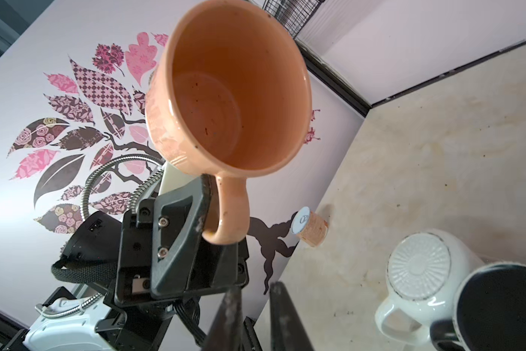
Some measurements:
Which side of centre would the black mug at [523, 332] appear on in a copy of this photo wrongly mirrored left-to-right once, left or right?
Left.

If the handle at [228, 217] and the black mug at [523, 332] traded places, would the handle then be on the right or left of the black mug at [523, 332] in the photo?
Right.

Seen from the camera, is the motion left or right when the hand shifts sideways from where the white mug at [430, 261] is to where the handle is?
Left.

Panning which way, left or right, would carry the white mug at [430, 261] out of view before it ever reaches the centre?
Left.

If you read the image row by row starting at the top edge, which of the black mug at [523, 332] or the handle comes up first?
The handle.

